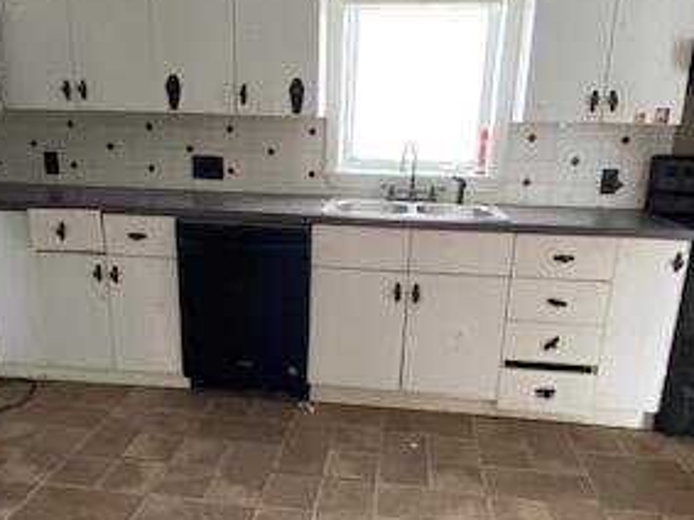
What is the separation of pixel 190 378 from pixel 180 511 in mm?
966

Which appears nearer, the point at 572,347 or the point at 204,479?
the point at 204,479

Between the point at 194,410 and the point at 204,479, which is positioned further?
the point at 194,410

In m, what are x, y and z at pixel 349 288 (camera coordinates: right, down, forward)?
(0.00, 0.14, 2.87)

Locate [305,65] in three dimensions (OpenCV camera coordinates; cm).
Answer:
(-21, -90, 301)

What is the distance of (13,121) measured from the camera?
3.38m

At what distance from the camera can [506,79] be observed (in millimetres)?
3167

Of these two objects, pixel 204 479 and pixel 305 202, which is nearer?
pixel 204 479

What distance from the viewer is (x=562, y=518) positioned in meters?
2.24

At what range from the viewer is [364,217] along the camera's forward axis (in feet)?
9.19

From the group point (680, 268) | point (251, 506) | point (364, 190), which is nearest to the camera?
point (251, 506)

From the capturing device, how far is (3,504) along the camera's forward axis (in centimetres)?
215

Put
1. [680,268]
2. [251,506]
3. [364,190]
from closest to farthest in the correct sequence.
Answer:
[251,506] < [680,268] < [364,190]

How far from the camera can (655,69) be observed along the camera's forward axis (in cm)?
291

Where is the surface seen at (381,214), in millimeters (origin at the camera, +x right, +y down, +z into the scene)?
(147, -195, 2890)

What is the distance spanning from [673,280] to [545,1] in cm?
134

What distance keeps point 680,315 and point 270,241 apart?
1.82 metres

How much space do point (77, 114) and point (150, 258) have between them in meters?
1.03

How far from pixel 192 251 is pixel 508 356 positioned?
1527 mm

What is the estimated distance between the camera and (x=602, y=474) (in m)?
2.54

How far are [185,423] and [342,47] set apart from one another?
6.53ft

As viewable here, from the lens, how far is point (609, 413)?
291 cm

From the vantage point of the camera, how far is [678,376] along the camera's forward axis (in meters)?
2.82
